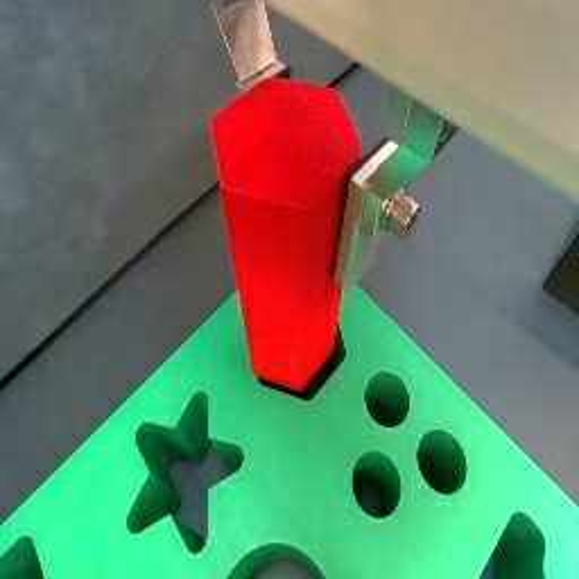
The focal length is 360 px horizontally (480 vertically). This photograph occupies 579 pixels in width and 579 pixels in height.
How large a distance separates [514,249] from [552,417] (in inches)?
3.94

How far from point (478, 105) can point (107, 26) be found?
297 millimetres

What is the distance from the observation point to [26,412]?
9.51 inches

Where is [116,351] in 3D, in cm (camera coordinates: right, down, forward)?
(-12.1, 3.3, 25.7)

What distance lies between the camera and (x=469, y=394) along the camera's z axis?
22.2 centimetres

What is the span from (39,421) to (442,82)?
277 mm

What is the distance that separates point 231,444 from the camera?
0.173m

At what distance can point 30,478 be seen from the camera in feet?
0.726

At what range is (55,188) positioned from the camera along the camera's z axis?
10.25 inches

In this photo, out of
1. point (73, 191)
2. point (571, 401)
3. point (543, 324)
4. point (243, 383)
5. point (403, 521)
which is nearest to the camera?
point (403, 521)

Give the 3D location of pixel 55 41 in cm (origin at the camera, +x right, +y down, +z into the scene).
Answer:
(-16.5, -13.7, 25.5)

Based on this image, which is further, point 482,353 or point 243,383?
point 482,353

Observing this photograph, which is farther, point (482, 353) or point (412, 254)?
point (412, 254)

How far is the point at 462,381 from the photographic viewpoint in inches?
8.91

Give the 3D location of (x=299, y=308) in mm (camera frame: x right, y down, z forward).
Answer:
(6, 5, 130)

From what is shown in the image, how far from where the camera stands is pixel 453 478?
0.173 meters

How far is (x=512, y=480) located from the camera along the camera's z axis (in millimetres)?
155

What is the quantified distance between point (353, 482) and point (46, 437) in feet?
0.656

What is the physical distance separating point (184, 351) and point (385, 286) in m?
0.150

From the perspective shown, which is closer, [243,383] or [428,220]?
[243,383]

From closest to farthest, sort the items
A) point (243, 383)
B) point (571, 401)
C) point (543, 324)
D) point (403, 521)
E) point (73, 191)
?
1. point (403, 521)
2. point (243, 383)
3. point (571, 401)
4. point (543, 324)
5. point (73, 191)

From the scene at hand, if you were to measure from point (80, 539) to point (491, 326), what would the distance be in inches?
10.17

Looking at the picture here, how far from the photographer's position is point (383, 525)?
0.151m
